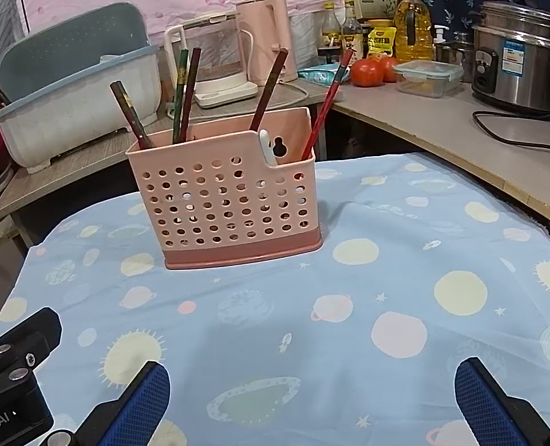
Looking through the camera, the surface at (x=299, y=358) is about 27.2 cm away.
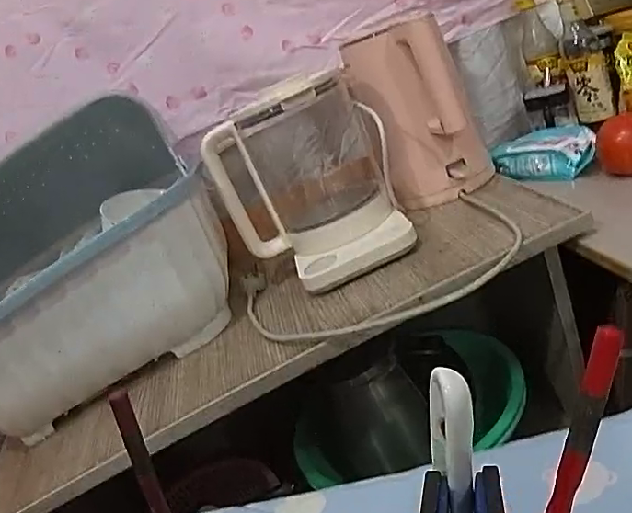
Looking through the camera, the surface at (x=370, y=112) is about 69.1 cm away.
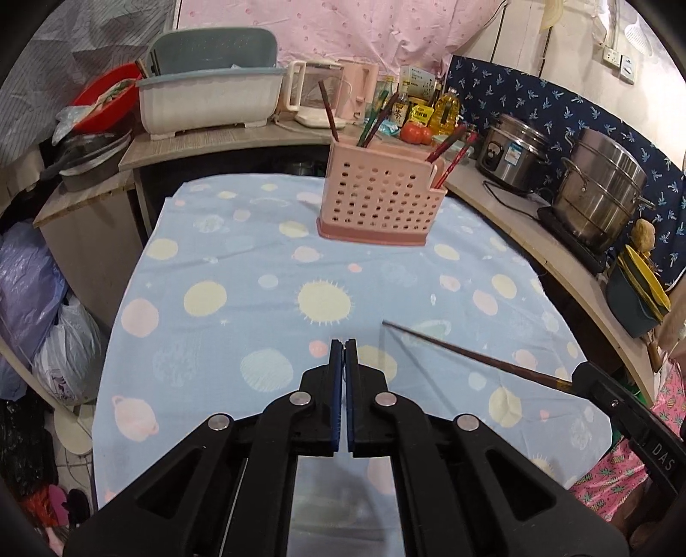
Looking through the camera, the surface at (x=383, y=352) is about 26.8 cm away.
